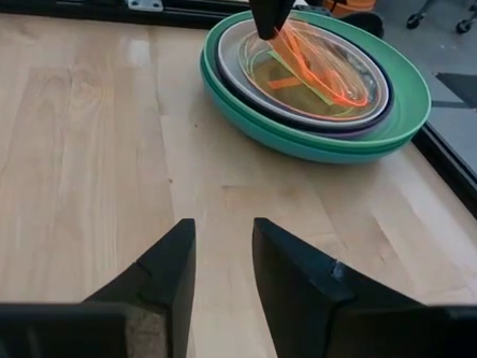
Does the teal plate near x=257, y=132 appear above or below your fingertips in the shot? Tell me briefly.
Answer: In the shot, the teal plate near x=257, y=132 is above the fingertips.
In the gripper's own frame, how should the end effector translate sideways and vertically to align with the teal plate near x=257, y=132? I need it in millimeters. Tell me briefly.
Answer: Shift 53 mm right and 25 mm down.
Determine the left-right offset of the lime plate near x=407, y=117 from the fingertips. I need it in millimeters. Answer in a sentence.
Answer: Seen from the wrist camera, the lime plate near x=407, y=117 is offset from the fingertips by 201 mm right.
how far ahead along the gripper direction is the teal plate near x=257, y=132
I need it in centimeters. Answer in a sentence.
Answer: The approach-axis offset between the TCP and the teal plate near x=257, y=132 is 22 cm.
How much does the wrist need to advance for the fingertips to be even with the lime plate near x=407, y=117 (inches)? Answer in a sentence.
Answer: Depth-wise, along the approach, the lime plate near x=407, y=117 lies in front of the fingers by 9 in.
